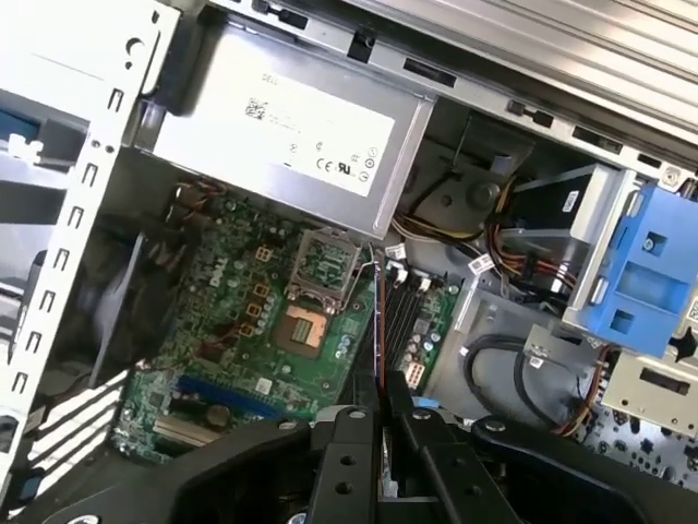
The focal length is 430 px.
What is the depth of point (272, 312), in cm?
37.1
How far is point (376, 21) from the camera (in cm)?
20.4
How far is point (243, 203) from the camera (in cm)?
36.5
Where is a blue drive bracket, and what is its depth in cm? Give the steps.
Location: (648, 272)
Opposite edges: (619, 344), (680, 197)
Size in pixels = sqrt((680 - 619)^2 + (344 - 197)^2) = 159 px
True size: about 8.1 cm
Distance = focal length * true size / size in pixels = 430 * 8.1 / 159 = 21.9 cm
